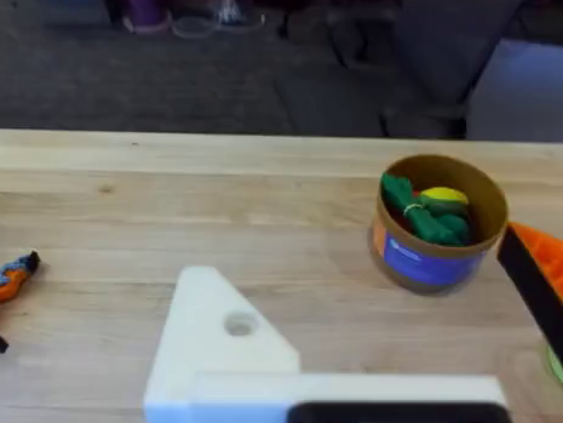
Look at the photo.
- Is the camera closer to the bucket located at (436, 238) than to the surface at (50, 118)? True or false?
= true
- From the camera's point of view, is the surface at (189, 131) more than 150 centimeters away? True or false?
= true
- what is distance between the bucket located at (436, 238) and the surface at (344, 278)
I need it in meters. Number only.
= 0.129
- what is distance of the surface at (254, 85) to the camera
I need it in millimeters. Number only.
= 2370
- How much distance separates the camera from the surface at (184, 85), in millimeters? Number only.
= 2378
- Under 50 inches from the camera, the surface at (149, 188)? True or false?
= true
